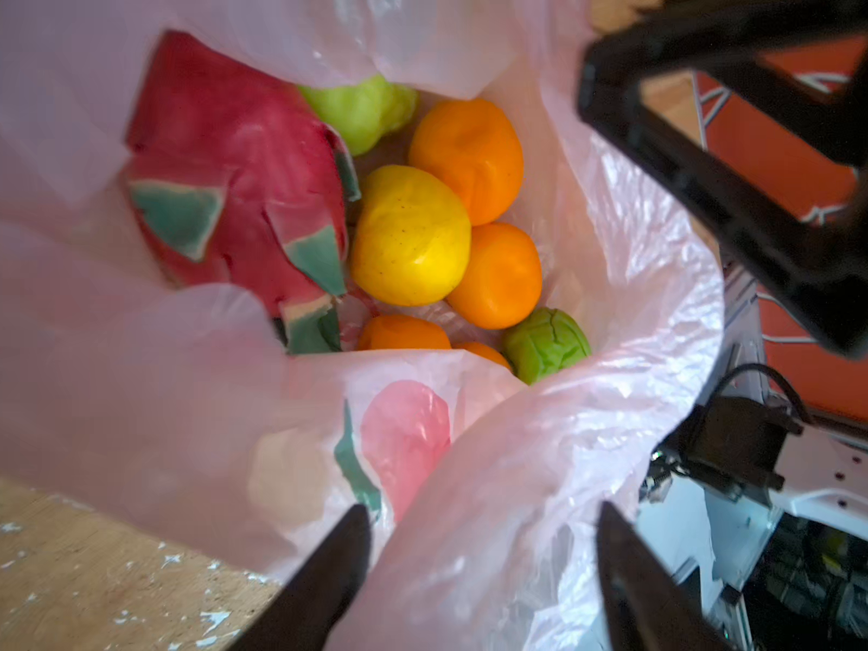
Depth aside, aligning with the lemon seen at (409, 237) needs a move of 3.4 cm left and 3.7 cm up.
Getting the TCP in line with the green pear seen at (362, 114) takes 5.8 cm left and 9.0 cm up.
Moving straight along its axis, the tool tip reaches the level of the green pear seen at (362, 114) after 14.6 cm.
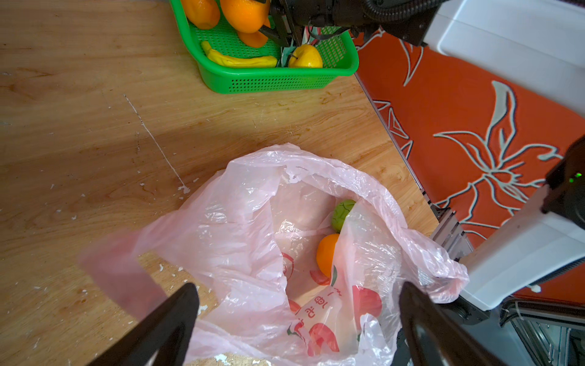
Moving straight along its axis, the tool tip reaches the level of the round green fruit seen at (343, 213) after 24.6 cm.
